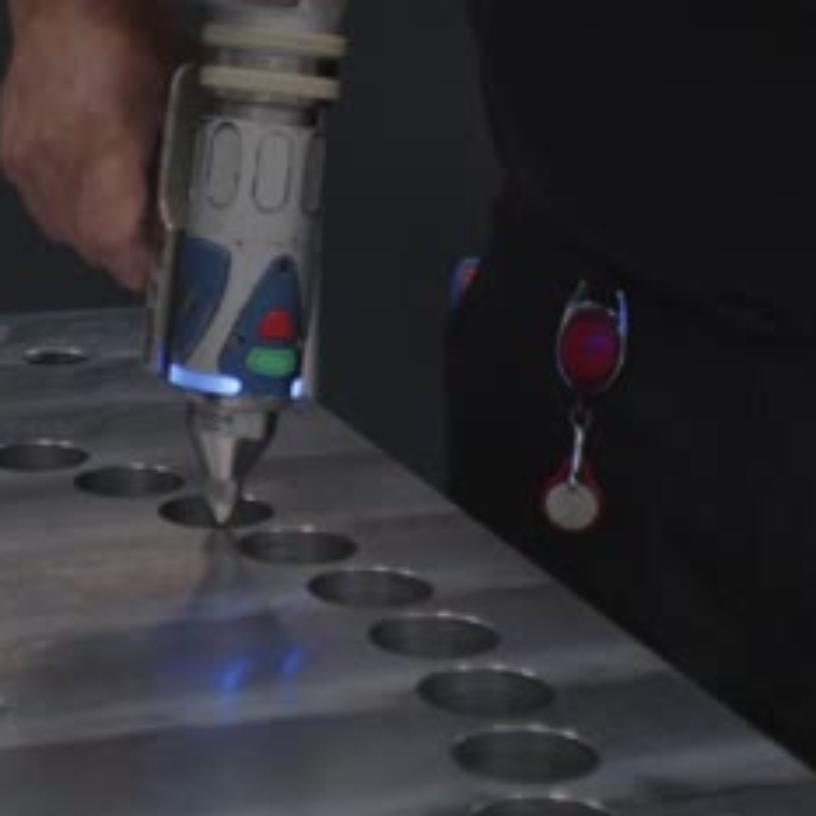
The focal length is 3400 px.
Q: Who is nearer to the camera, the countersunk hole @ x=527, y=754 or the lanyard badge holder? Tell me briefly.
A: The countersunk hole, it seems.
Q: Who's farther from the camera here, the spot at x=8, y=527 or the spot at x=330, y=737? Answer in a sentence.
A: The spot at x=8, y=527, it's more distant.
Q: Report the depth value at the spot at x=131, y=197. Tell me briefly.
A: Roughly 1326 mm from the viewpoint.
